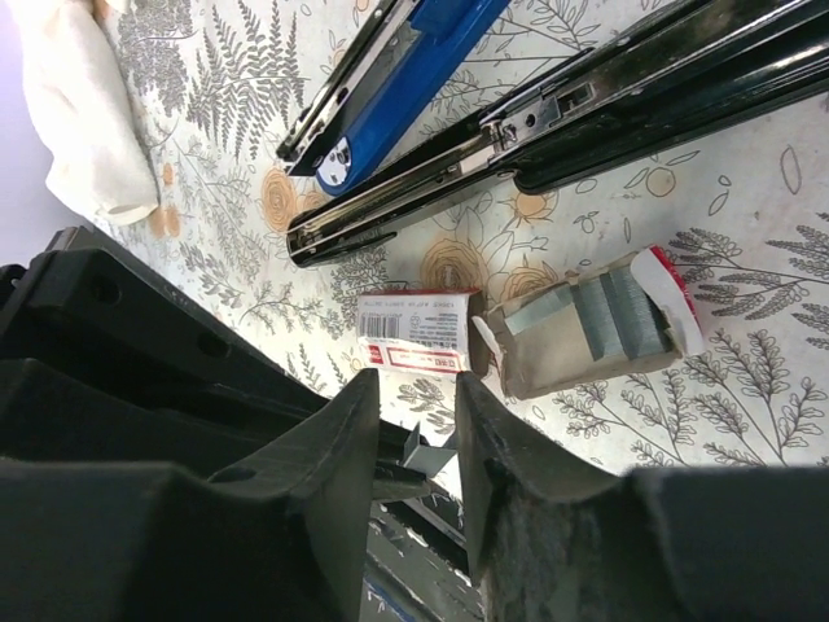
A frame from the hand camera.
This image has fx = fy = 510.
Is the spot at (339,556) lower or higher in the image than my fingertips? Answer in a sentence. The spot at (339,556) is lower in the image.
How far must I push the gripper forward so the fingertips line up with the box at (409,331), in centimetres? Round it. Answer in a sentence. Along the gripper's pointing direction, the box at (409,331) lies ahead of the fingertips by 6 cm.
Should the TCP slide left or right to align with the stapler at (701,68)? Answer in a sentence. Compared with the jaws, the stapler at (701,68) is off to the right.
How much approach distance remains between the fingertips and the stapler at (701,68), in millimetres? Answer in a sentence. Along where the gripper points, the separation between its tips and the stapler at (701,68) is 50 mm.
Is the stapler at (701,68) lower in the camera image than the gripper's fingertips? No.
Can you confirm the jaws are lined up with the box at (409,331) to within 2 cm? No.
